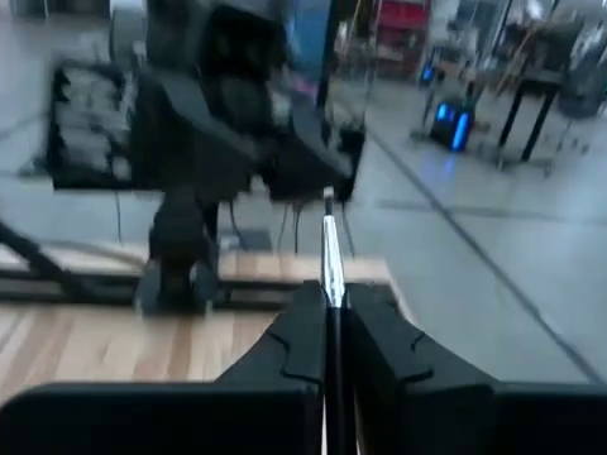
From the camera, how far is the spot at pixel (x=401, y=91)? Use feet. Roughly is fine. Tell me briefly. About 21 ft.
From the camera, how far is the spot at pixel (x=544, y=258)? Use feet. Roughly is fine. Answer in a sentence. The depth is 9 ft.
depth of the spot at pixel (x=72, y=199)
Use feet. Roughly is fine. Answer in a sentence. Its depth is about 9 ft.
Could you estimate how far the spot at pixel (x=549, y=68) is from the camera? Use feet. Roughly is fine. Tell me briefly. 14 ft.
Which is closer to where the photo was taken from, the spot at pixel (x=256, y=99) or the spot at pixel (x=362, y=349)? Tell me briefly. Looks like the spot at pixel (x=362, y=349).
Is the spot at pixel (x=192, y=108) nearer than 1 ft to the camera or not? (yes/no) yes
